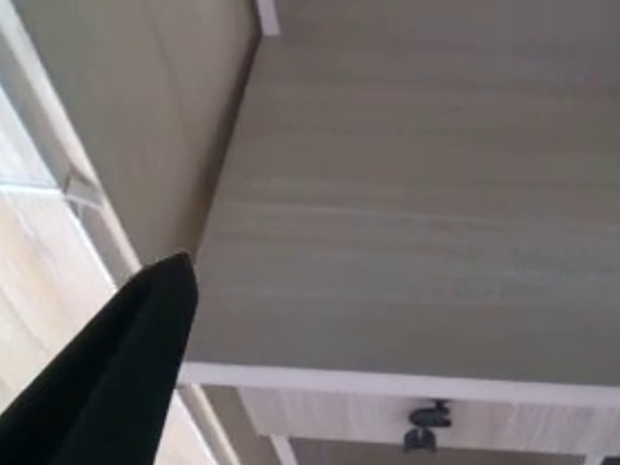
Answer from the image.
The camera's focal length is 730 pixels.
The distance between the lens and the spot at column 398, row 459 is 103 cm.
For the spot at column 414, row 65 versus the spot at column 154, row 14, the deeper object is the spot at column 414, row 65.
The depth of the spot at column 361, row 328 is 47 cm.
Along the camera's viewing axis, the spot at column 365, row 256 is 51 cm out.
Taking depth into account, the spot at column 578, row 383 and the spot at column 365, row 256 are 17 cm apart.
Of the spot at column 616, row 232 and the spot at column 578, row 383, the camera is farther from the spot at column 616, row 232.
Measured point to point, the spot at column 616, row 232 and the spot at column 361, row 328 are 20 cm apart.
